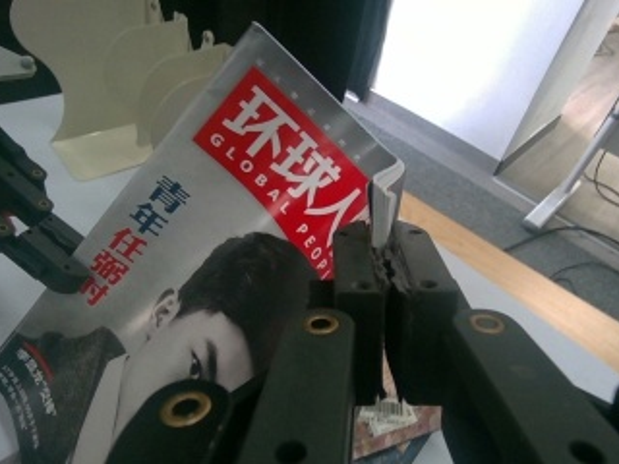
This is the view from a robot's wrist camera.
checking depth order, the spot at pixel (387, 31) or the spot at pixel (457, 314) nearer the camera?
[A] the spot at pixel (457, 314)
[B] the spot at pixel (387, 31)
[A] the spot at pixel (457, 314)
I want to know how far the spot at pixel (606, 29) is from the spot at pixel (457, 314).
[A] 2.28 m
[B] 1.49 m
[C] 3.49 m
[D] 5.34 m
[A] 2.28 m
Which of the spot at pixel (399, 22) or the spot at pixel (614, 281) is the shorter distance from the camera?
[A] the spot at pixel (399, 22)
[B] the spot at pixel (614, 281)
[B] the spot at pixel (614, 281)
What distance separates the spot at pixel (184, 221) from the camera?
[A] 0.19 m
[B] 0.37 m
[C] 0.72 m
[A] 0.19 m
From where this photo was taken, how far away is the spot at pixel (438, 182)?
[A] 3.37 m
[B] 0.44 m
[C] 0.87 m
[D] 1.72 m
[D] 1.72 m
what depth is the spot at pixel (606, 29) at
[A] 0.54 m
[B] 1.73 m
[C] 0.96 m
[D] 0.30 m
[B] 1.73 m
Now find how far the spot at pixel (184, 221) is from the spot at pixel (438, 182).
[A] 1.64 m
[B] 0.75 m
[A] 1.64 m
